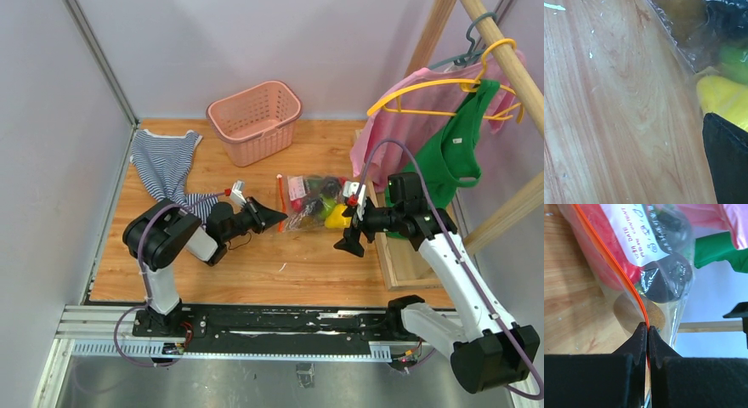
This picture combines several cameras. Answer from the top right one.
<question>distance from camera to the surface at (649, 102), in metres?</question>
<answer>0.323</answer>
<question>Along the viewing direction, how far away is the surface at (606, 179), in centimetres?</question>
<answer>31.6</answer>
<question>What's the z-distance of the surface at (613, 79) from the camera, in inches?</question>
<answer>12.7</answer>
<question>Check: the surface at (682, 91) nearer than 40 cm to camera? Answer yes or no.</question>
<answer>yes</answer>
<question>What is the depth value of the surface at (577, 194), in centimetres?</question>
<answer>31.3</answer>
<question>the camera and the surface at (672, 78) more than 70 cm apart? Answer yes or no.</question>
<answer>no</answer>
